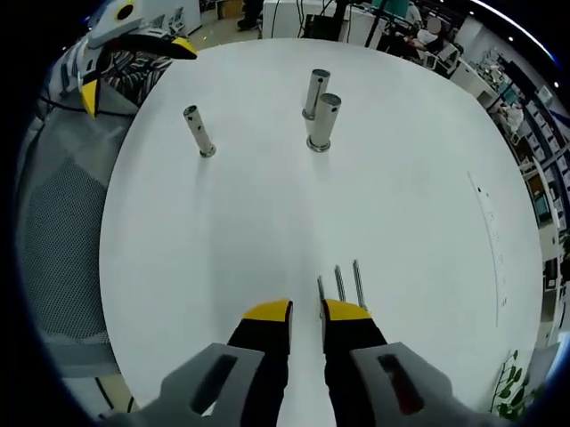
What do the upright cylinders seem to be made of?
Shiny metal

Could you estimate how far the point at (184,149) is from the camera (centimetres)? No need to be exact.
Approx. 18cm

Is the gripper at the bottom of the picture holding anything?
No, it doesn't seem to be holding anything; its yellow-tipped fingers are apart.

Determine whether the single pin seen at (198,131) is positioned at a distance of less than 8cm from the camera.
No

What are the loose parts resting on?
A white tabletop

